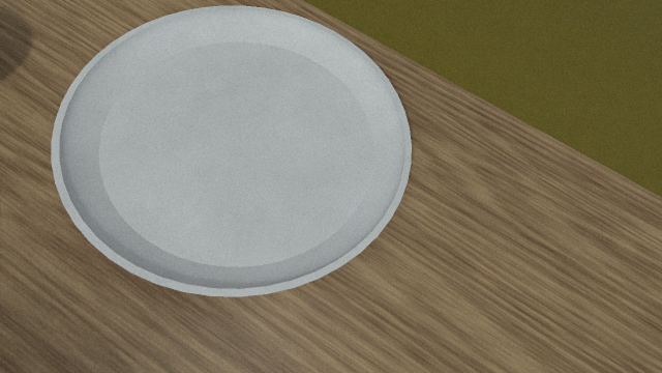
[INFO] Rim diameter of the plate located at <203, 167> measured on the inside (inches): 9.5
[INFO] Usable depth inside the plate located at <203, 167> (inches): 0.7
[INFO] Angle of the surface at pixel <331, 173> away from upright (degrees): 90
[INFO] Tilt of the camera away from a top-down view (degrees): 30
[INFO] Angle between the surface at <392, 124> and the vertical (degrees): 46
